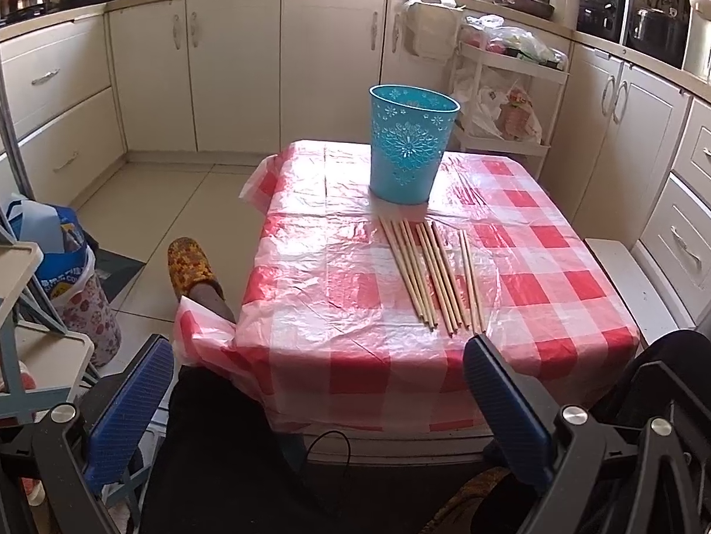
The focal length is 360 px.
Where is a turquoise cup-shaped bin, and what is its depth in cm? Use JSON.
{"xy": [411, 121], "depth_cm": 45.5}
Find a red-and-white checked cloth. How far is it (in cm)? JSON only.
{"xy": [326, 343], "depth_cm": 32.8}
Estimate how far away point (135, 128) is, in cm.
142.6
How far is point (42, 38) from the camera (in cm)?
79.8
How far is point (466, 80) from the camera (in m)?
1.019
